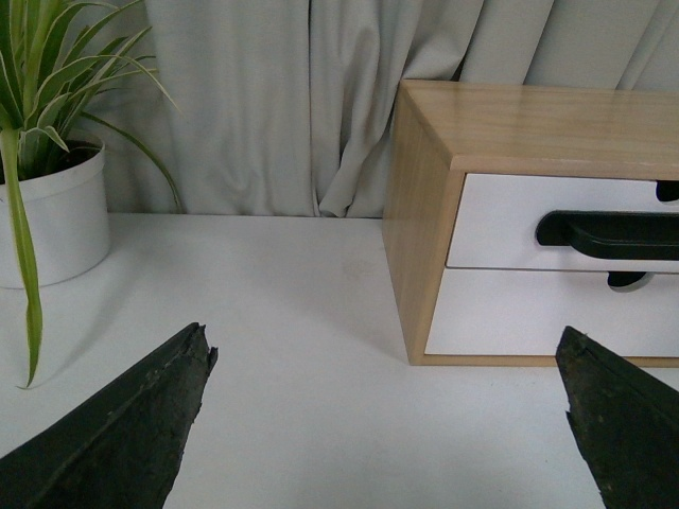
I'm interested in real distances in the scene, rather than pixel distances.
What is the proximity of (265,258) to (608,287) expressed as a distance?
38.2cm

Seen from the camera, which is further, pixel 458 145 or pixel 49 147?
pixel 49 147

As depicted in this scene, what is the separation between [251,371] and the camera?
39.9 centimetres

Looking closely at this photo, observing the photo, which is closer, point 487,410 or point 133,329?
point 487,410

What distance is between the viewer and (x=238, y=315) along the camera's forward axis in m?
0.463

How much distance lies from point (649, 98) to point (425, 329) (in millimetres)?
399

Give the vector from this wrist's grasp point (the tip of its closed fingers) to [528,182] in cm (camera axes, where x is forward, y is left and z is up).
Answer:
(20.2, -12.6, 7.4)

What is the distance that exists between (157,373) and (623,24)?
2.029ft

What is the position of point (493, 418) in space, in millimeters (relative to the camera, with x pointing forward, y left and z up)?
(368, -135, -138)

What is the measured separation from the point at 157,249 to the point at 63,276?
4.41 inches

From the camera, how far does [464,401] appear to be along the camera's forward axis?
381mm

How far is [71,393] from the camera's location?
366 millimetres

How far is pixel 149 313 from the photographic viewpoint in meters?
0.457

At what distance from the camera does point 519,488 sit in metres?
0.317

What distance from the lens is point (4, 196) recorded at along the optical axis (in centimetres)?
40.3

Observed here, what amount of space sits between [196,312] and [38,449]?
41.8 cm

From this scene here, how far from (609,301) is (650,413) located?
13.92 inches

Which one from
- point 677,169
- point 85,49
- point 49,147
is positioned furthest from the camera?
point 85,49

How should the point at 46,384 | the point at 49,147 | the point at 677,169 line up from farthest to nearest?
the point at 49,147, the point at 46,384, the point at 677,169

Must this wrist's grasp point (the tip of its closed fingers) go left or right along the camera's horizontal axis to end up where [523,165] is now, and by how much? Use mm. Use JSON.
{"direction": "right", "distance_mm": 119}

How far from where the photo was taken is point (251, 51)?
1.665 feet

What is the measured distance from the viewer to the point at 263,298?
0.488 meters

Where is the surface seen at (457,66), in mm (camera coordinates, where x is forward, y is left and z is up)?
(518, -146, 239)

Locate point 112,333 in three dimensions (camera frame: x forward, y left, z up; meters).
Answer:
(0.429, 0.231, -0.074)

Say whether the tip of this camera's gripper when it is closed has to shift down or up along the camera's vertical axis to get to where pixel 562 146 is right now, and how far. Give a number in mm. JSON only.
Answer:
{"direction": "up", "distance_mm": 105}

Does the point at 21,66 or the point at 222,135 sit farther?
the point at 222,135

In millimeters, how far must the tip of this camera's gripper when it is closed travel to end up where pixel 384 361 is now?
327
